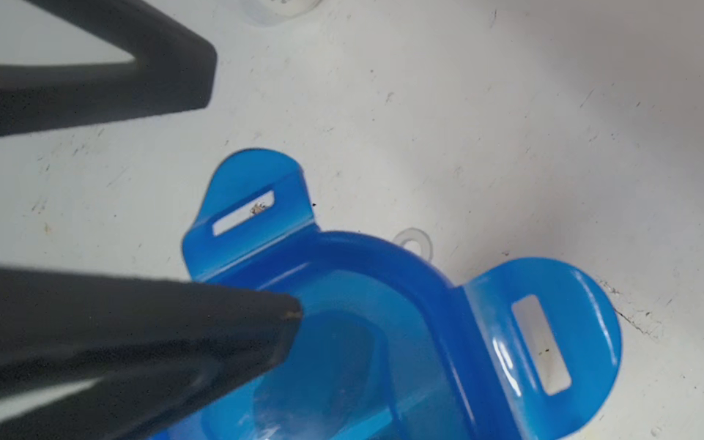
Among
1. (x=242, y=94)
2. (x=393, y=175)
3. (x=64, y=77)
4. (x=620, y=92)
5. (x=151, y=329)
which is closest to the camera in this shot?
(x=151, y=329)

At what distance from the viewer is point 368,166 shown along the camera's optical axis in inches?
10.64

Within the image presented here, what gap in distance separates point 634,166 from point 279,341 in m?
0.193

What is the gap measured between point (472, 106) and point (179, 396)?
0.200 metres

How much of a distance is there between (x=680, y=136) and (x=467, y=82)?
0.358ft

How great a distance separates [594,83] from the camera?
0.738ft

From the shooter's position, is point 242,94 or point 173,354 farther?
point 242,94

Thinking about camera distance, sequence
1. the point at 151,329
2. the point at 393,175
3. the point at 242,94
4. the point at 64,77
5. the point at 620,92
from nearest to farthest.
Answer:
the point at 151,329, the point at 64,77, the point at 620,92, the point at 393,175, the point at 242,94

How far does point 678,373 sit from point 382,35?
22.1cm

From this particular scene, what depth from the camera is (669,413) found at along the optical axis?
0.191 meters

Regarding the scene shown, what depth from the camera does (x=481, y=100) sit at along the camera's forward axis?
0.249 metres

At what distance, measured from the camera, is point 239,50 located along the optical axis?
0.316 m

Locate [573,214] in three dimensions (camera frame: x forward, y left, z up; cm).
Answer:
(22.1, -10.8, 0.3)

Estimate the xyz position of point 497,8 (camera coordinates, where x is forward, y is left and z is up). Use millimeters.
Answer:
(252, -78, 104)

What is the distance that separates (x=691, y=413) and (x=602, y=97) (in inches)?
5.68

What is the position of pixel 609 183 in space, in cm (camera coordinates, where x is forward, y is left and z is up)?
(21.6, -12.4, 1.7)

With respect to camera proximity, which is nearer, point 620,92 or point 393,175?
point 620,92

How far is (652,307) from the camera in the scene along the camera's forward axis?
20.0cm

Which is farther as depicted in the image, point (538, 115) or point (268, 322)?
point (538, 115)

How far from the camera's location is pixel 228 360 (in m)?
0.094

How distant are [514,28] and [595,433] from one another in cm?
19.2

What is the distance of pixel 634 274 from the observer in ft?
0.673

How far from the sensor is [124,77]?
0.413 feet
